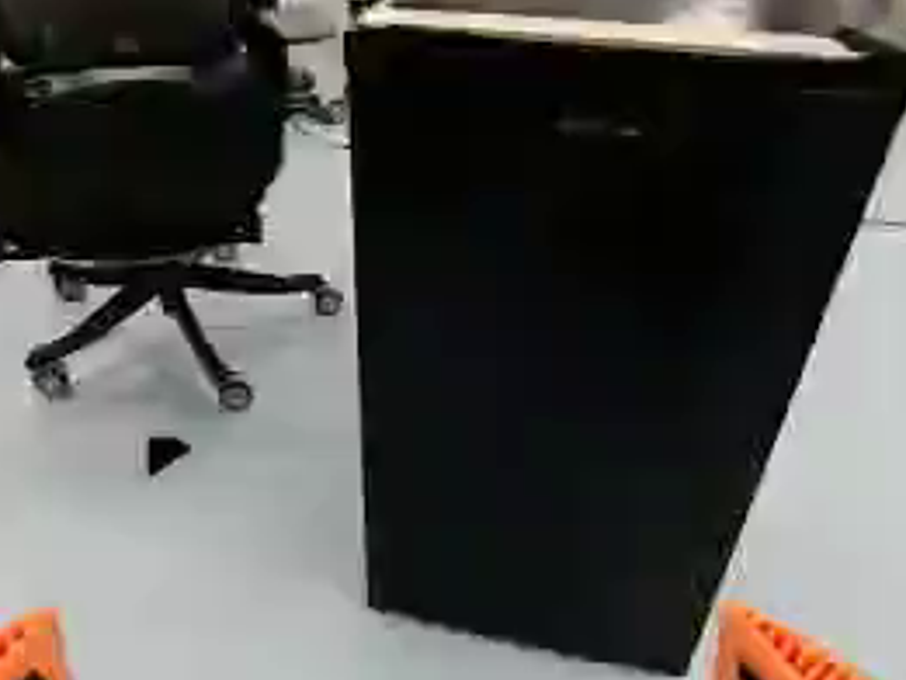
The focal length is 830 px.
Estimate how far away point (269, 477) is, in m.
1.433
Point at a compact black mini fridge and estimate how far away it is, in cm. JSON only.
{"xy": [588, 366], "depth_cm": 84.8}
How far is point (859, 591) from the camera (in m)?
1.221
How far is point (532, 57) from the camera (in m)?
0.681
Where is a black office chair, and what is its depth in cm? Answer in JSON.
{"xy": [112, 154], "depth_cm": 132.4}
